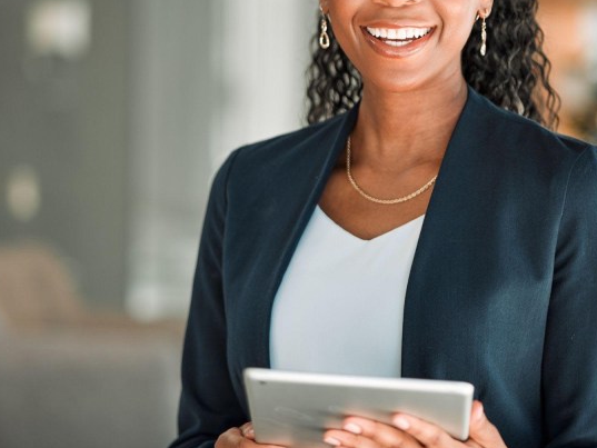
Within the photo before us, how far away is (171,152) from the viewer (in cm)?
699

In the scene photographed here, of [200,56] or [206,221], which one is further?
[200,56]

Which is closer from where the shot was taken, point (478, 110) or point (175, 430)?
point (478, 110)

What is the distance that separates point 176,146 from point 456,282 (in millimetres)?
5559

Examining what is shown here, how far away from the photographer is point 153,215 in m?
6.98

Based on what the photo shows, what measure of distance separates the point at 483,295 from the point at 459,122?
21cm

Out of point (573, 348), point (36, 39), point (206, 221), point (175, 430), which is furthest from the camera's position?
point (36, 39)

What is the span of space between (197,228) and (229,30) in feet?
3.13

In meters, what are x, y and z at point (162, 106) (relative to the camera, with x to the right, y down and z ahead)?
(-0.62, -0.54, 6.94)

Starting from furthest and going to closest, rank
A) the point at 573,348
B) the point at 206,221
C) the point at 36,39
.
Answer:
1. the point at 36,39
2. the point at 206,221
3. the point at 573,348

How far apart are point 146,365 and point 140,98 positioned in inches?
114

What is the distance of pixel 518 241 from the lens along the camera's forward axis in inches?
59.4

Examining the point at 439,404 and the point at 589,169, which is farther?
the point at 589,169

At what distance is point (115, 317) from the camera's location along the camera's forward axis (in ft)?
15.9

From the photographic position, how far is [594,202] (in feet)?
4.90

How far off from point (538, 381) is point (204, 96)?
5.65 metres

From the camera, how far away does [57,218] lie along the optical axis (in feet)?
21.6

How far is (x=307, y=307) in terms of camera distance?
5.28ft

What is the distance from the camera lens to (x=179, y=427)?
70.7 inches

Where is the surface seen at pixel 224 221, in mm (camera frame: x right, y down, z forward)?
(-87, -3, 1760)

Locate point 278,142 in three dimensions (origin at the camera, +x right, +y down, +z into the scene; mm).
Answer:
(-24, -97, 1790)

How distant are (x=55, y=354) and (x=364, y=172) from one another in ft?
8.63

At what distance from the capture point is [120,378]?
4120 millimetres
